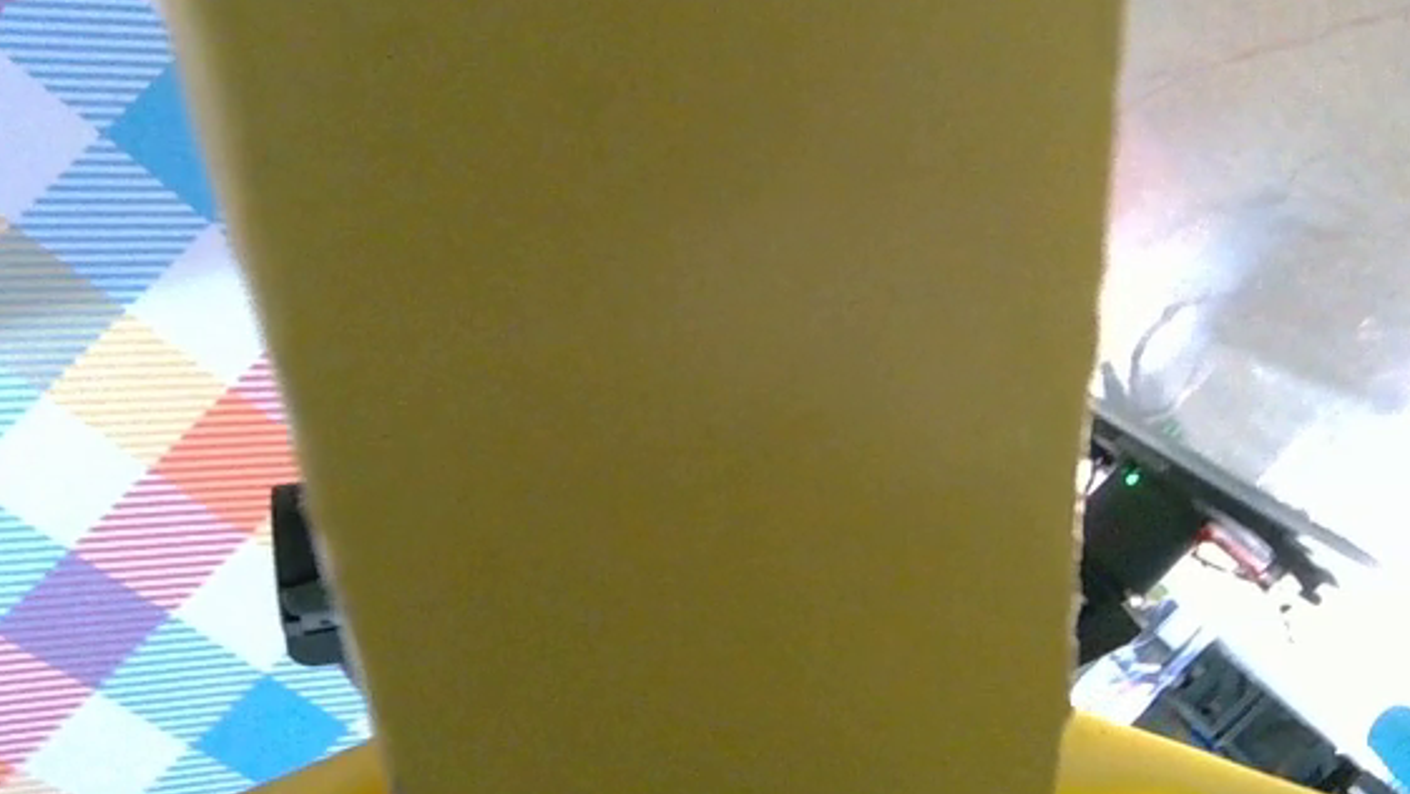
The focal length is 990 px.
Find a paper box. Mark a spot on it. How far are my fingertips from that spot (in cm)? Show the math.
Where the fingertips would meet: pixel (773, 720), depth ≈ 9.3 cm
Paper box: pixel (647, 345), depth ≈ 4.6 cm
Forward = object depth − fingertip depth = 4.6 − 9.3 = -4.7 cm
Right of the fingertips ≈ -0.7 cm
Down from the fingertips ≈ -3.5 cm
Total distance = √(forward² + right² + down²) = √((-4.7)² + (-0.7)² + (-3.5)²) = 5.9 cm
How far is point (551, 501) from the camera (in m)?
0.048
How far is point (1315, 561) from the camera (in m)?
0.462
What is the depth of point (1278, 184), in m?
0.227
